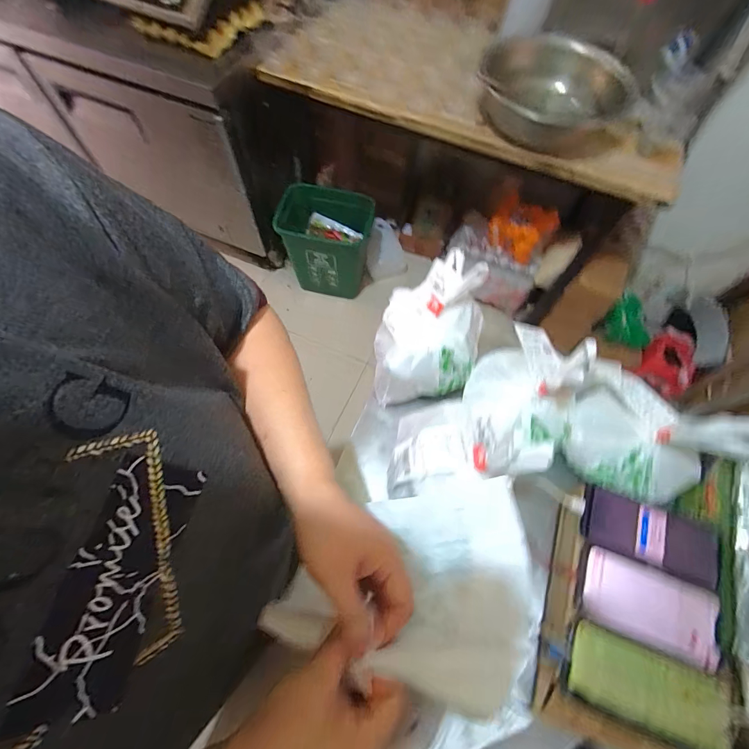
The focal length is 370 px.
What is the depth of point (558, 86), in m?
0.885
